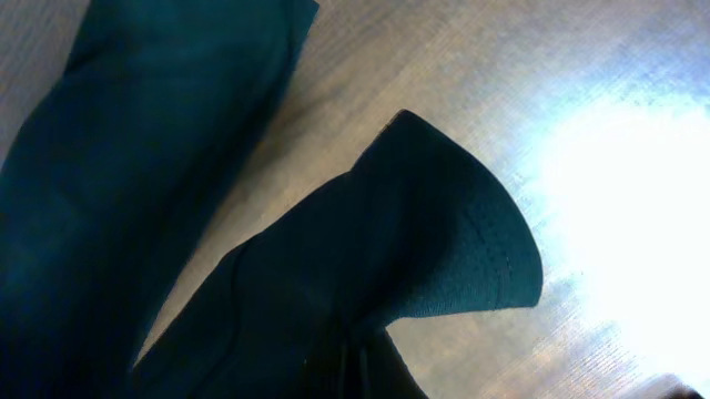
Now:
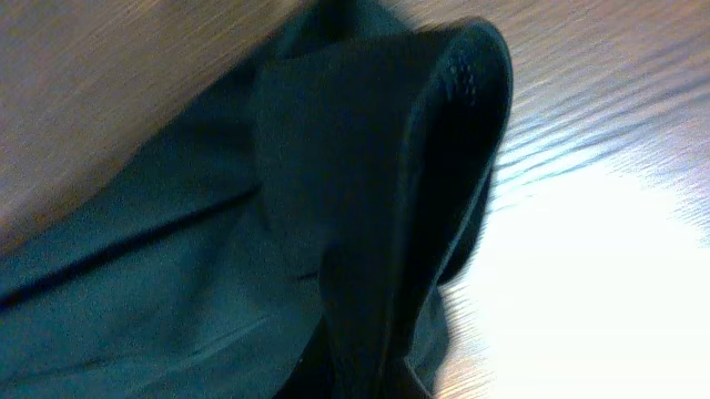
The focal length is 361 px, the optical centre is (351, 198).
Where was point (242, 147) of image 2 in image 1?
[234, 18]
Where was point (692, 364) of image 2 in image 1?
[599, 87]
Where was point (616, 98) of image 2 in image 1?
out of view
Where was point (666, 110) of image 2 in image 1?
out of view
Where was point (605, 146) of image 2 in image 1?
out of view
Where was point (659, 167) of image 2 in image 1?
out of view
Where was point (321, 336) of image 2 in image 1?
on the gripper
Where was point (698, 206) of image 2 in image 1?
out of view
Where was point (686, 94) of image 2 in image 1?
out of view
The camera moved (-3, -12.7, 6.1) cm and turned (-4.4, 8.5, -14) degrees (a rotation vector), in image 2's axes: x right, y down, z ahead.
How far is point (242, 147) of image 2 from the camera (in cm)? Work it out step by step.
Match in image 1: (234, 18)
Lens distortion: small
Corrected for the turn = (234, 18) rotated by (4.4, -8.5, 14) degrees = (222, -62)
Disparity in y = -62 − 147 = -209 px
Pixels from centre = -62 − 198 = -260 px
Depth = (focal length × move down − pixels from centre × move ahead) ÷ disparity = (361 × (-12.7) − (-260) × 6.1) ÷ (-209) = (-4584.7 − (-1586)) ÷ (-209) = -2998.7 ÷ (-209) = 14.3 cm
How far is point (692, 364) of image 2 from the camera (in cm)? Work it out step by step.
Match in image 1: (599, 87)
Lens distortion: small
Corrected for the turn = (599, 87) rotated by (4.4, -8.5, 14) degrees = (552, 121)
Disparity in y = 121 − 364 = -243 px
Pixels from centre = 121 − 198 = -77 px
Depth = (focal length × move down − pixels from centre × move ahead) ÷ disparity = (361 × (-12.7) − (-77) × 6.1) ÷ (-243) = (-4584.7 − (-469.7)) ÷ (-243) = -4115 ÷ (-243) = 16.9 cm
